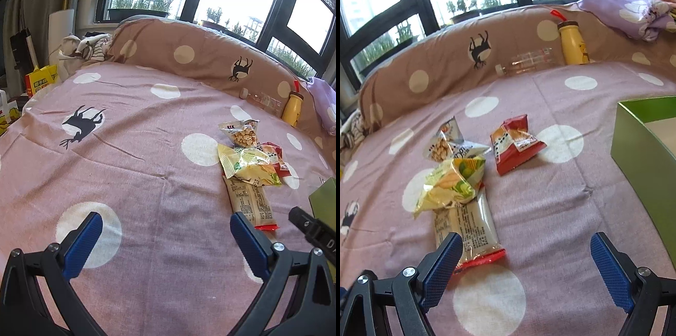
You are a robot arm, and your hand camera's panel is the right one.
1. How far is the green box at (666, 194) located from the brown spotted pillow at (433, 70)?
about 0.568 metres
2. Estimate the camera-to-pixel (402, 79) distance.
about 0.443 metres
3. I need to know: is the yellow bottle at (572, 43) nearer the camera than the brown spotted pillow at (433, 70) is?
yes
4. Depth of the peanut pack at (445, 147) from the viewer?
about 0.207 metres
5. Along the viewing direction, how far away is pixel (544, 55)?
about 0.417 metres
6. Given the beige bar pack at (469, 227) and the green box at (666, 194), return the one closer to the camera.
the green box
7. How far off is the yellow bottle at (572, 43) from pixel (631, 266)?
about 0.510 metres
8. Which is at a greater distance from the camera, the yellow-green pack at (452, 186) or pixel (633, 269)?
the yellow-green pack at (452, 186)
